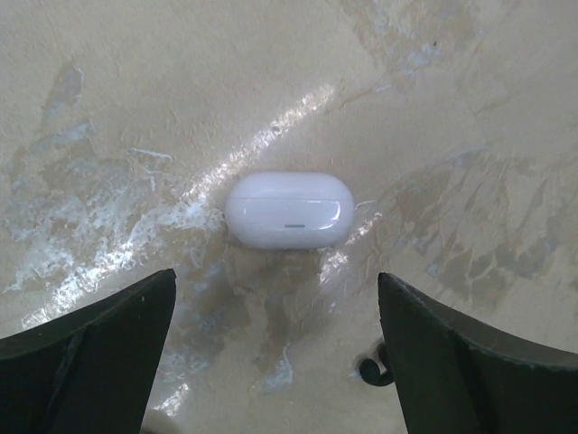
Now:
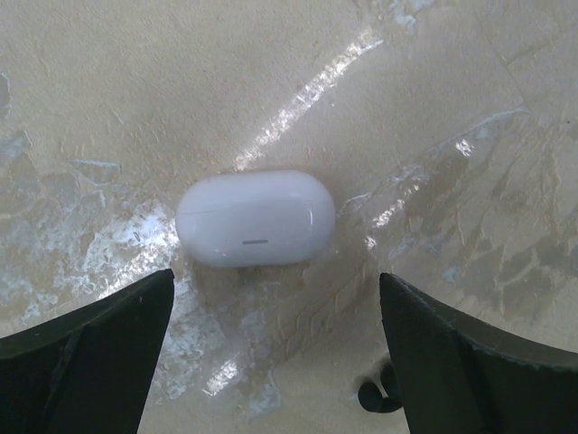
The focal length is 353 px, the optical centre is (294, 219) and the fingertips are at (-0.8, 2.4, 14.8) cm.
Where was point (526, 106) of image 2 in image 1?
[488, 145]
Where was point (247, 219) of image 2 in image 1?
[289, 207]
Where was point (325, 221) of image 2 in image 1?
[347, 216]
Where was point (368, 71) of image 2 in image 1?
[379, 106]
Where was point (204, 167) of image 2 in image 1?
[246, 166]
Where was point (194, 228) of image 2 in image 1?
[244, 210]
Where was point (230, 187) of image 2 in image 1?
[275, 181]
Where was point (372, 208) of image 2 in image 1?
[377, 212]
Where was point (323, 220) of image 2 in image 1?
[346, 214]
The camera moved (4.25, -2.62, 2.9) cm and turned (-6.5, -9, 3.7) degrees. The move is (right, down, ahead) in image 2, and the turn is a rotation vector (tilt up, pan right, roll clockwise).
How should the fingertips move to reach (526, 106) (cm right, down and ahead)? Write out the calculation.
Match in image 1: (488, 145)
Lens distortion: small
Without the rotation = (488, 145) rotated by (6.5, 9, -3.7) degrees = (569, 75)
Disparity in x = 569 - 526 = 43 px
Pixels from centre = 569 - 294 = 275 px
Depth = (focal length * move right - pixels from centre * move ahead) / disparity = (353 * 4.25 - 275 * 2.9) / 43 = (1500.25 - 797.5) / 43 = 702.75 / 43 = 16.3 cm
Right of the camera: about 10.9 cm
Down from the camera: about -5.3 cm
Offset = (right, down, depth) - fingertips = (10.9, -5.3, 16.3) - (-0.8, 2.4, 14.8) = (11.7, -7.7, 1.5) cm
Between the fingers? no
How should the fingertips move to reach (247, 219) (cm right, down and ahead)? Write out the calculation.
Match in image 1: (289, 207)
Lens distortion: small
Without the rotation = (289, 207) rotated by (6.5, 9, -3.7) degrees = (343, 165)
Disparity in x = 343 - 247 = 96 px
Pixels from centre = 343 - 294 = 49 px
Depth = (focal length * move right - pixels from centre * move ahead) / disparity = (353 * 4.25 - 49 * 2.9) / 96 = (1500.25 - 142.1) / 96 = 1358.15 / 96 = 14.1 cm
Right of the camera = (x - centre x) * depth / focal length = (247 - 294) * 14.1 / 353 = -1.9 cm
Down from the camera = (y - centre y) * depth / focal length = (219 - 219) * 14.1 / 353 = 0.0 cm
Offset = (right, down, depth) - fingertips = (-1.9, 0.0, 14.1) - (-0.8, 2.4, 14.8) = (-1.1, -2.4, -0.7) cm
Between the fingers? no
